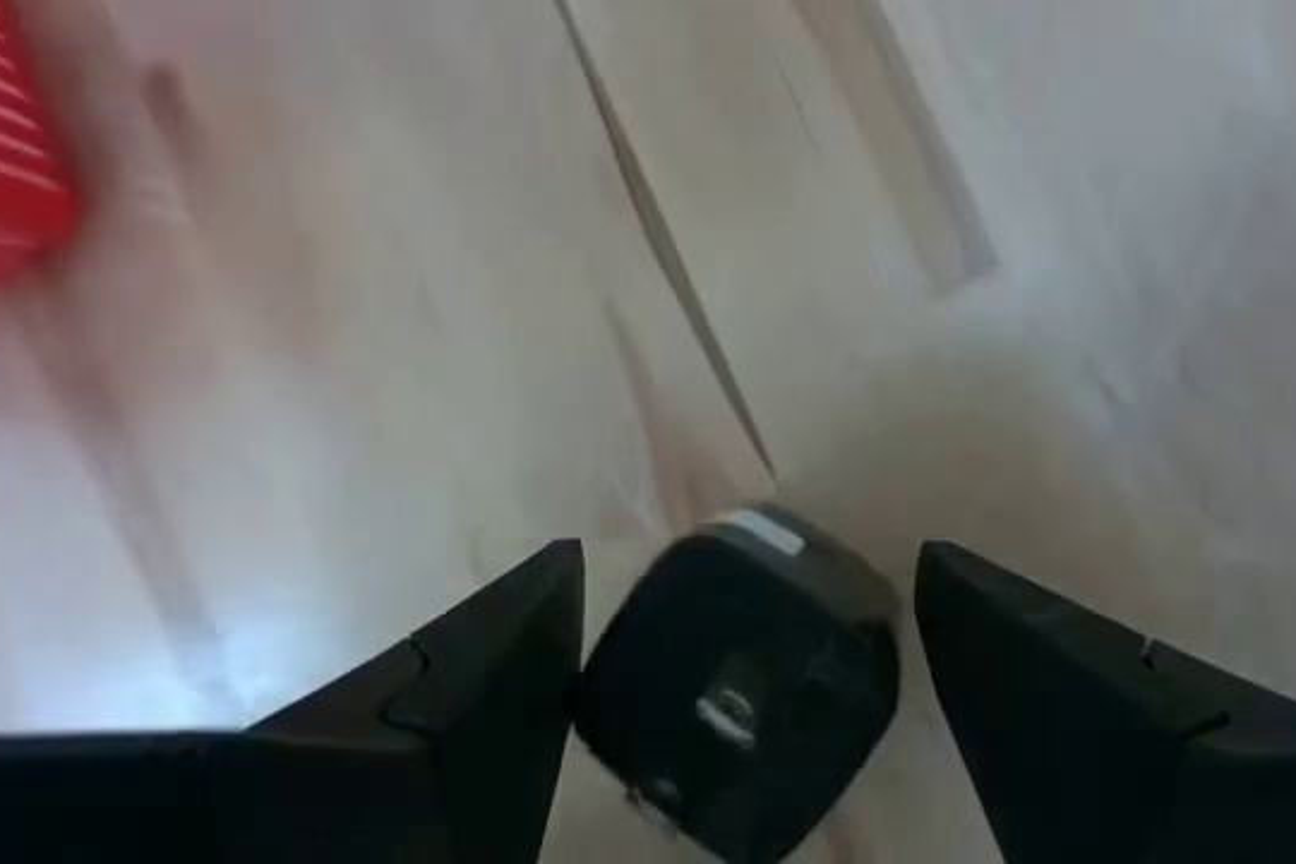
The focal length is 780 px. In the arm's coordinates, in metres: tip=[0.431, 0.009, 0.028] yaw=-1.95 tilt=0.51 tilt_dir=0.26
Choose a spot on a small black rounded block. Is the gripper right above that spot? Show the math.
Small black rounded block: at (738, 685)
Going straight down, the gripper lands at: (755, 574)
Offset right in the image ≈ 0.003 m
Offset up in the image ≈ -0.010 m
Image right, in the arm's axes = (cos(yaw), sin(yaw)) = (cos(-1.95), sin(-1.95)) = (-0.370, -0.929)
Image up, in the arm's axes = (-sin(yaw), cos(yaw)) = (0.929, -0.370)
Move = offset right · image right + offset up · image up = 0.003 · (-0.370, -0.929) + (-0.010) · (0.929, -0.370) = (-0.010, 0.001) m
Goal = tip + move = (0.431, 0.009) + (-0.010, 0.001) = (0.421, 0.010) m
Distance to move = √((-0.010)² + 0.001²) = 0.010 m
Lined up (within 0.02 m)? 0.010 < 0.02, so yes
